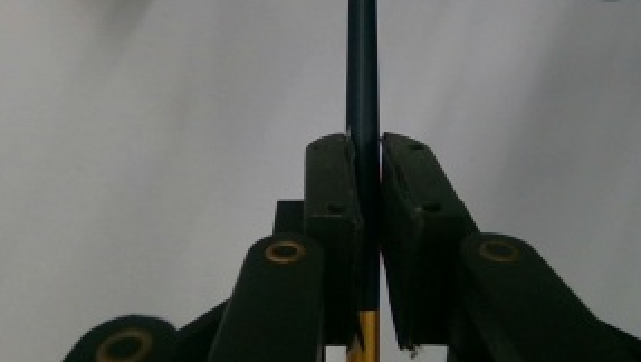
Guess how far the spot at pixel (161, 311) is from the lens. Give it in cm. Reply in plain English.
The range from the camera to the spot at pixel (161, 311) is 22.5 cm.
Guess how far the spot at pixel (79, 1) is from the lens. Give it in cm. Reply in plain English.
The range from the camera to the spot at pixel (79, 1) is 24.8 cm.
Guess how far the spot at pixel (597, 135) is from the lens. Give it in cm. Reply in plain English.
The range from the camera to the spot at pixel (597, 135) is 22.5 cm.
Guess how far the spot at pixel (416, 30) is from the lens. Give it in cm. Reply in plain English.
The range from the camera to the spot at pixel (416, 30) is 23.6 cm.
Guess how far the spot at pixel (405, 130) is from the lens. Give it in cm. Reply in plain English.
The range from the camera to the spot at pixel (405, 130) is 23.0 cm.
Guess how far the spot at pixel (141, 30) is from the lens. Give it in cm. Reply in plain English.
The range from the camera to the spot at pixel (141, 30) is 24.4 cm.
